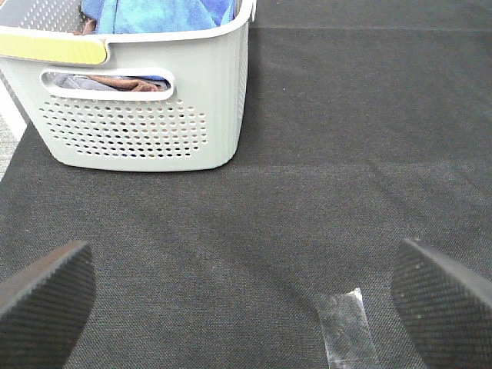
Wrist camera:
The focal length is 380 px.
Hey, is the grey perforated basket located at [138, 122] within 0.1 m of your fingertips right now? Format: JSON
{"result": false}

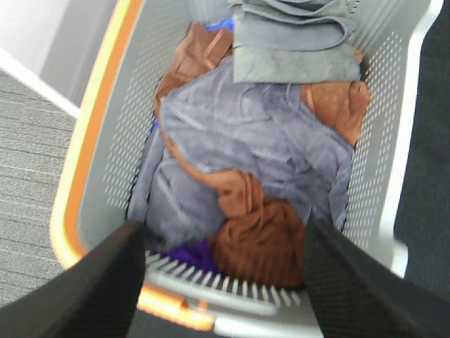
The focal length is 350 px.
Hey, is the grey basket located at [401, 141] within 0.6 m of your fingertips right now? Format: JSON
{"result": true}

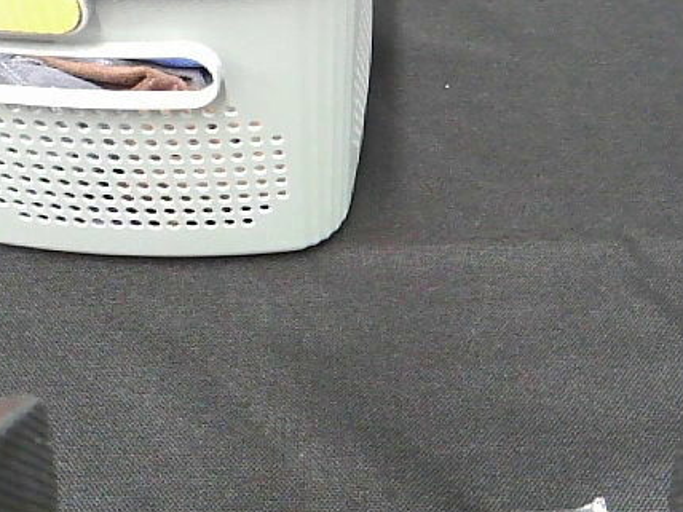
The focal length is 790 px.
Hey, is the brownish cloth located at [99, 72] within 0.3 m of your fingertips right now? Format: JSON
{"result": false}

